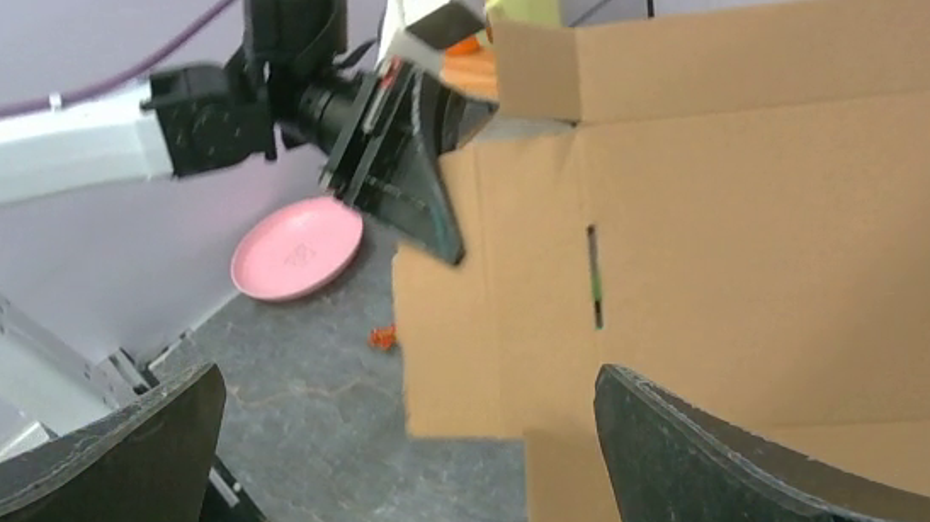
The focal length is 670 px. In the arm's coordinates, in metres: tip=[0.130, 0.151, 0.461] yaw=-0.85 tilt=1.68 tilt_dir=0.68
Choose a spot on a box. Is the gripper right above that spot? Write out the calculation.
Box: pixel (737, 230)
Where the gripper would land: below the image
Error right in the image ≈ 0.140 m
Error up in the image ≈ 0.193 m
Image right, in the arm's axes = (cos(yaw), sin(yaw)) = (cos(-0.85), sin(-0.85)) = (0.660, -0.751)
Image up, in the arm's axes = (-sin(yaw), cos(yaw)) = (0.751, 0.660)
Move = error right * image right + error up * image up = 0.140 * (0.660, -0.751) + 0.193 * (0.751, 0.660) = (0.237, 0.022) m
Target = tip + move = (0.130, 0.151) + (0.237, 0.022) = (0.367, 0.173) m
Distance to move = sqrt(0.237^2 + 0.022^2) = 0.238 m
Lined up (within 0.02 m)? 0.238 >= 0.02, so no
